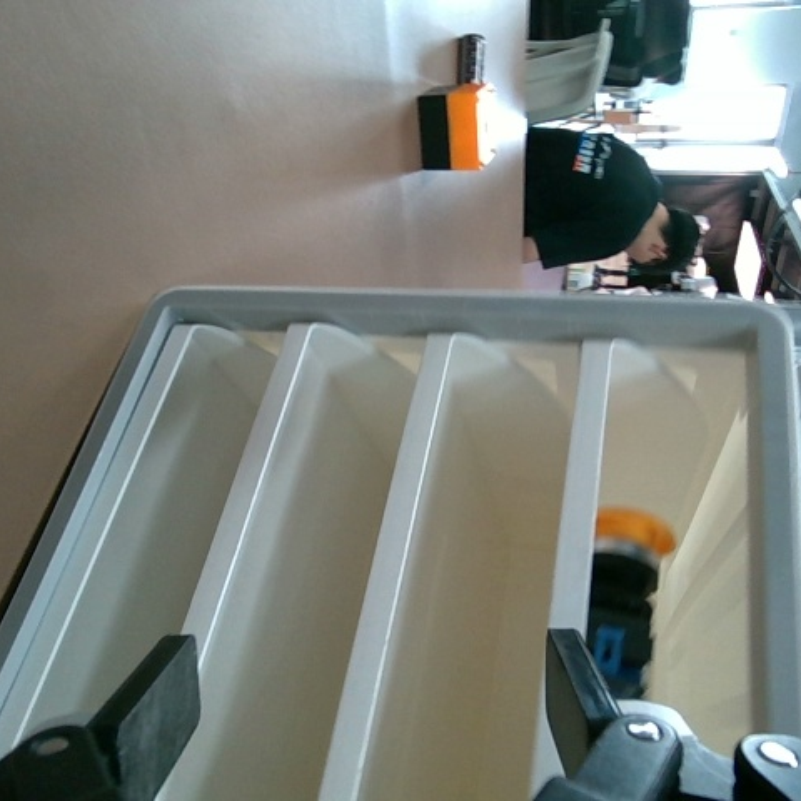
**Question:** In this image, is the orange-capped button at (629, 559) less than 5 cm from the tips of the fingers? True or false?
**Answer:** false

